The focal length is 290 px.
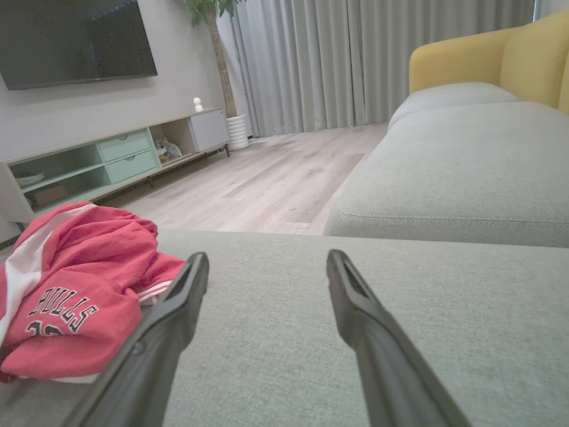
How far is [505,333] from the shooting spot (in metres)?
0.19

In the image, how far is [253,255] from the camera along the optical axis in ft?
1.17

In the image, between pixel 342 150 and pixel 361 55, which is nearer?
pixel 342 150

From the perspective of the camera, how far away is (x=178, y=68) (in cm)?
287.0

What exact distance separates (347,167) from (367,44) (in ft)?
6.23

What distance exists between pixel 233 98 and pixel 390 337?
350.1cm

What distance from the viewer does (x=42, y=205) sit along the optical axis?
171.7cm

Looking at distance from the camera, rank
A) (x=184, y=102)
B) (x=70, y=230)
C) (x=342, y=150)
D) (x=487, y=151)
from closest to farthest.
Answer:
1. (x=70, y=230)
2. (x=487, y=151)
3. (x=342, y=150)
4. (x=184, y=102)

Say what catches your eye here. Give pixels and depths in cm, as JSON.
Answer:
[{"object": "low TV cabinet", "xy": [90, 159], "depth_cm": 191.2}, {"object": "garment", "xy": [79, 279], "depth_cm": 22.4}]

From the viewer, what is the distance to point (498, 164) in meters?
0.54

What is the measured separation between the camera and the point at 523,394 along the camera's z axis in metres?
0.15

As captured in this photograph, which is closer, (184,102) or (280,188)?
(280,188)

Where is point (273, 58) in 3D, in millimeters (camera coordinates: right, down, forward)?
(-136, -1820, 3578)

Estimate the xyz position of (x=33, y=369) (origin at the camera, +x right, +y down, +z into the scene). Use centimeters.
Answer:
(-16.9, 10.5, 17.3)

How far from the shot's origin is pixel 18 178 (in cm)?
156.4

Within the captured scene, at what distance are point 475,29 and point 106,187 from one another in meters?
3.39

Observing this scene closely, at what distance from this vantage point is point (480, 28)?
9.113ft

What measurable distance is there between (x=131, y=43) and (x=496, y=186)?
8.999 feet
